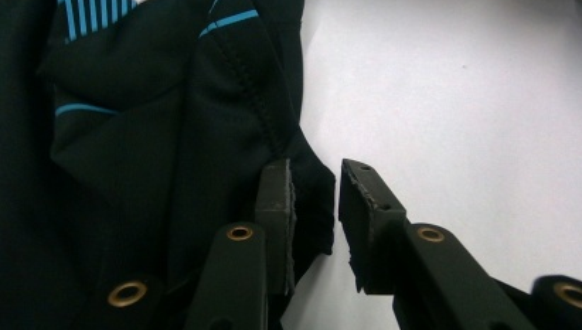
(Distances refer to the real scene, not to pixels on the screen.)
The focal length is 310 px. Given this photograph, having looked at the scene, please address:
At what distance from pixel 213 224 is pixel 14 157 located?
0.068 metres

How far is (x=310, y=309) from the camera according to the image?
0.383ft

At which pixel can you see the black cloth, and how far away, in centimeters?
(310,201), 11.2 centimeters

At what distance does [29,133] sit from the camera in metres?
0.101

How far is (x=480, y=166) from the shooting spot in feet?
0.462

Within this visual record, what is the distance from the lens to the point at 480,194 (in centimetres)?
13.5

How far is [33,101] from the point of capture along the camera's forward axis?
0.107 m

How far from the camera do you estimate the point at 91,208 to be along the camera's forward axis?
99 mm

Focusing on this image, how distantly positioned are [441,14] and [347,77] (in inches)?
3.06

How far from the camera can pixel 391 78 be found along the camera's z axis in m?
0.157

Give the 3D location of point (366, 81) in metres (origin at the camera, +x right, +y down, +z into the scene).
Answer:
(0.038, -0.042, 0.154)

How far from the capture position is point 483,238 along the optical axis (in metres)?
0.127

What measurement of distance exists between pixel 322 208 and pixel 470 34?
143mm

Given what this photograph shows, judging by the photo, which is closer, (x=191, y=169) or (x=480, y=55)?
(x=191, y=169)

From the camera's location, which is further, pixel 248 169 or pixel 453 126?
pixel 453 126

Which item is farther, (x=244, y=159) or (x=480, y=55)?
(x=480, y=55)

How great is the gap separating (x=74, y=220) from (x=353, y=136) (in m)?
0.112

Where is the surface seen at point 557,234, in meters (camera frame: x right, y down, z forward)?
(0.113, 0.030, 0.131)
